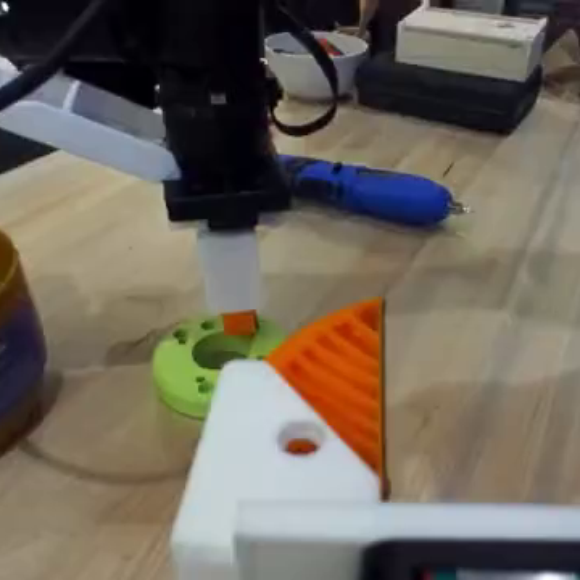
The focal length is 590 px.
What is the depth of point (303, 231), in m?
0.556
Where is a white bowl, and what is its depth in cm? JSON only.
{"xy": [294, 66], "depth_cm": 79.9}
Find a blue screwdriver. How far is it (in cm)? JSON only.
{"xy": [401, 198], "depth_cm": 55.0}
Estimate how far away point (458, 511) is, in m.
0.103
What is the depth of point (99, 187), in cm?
61.0
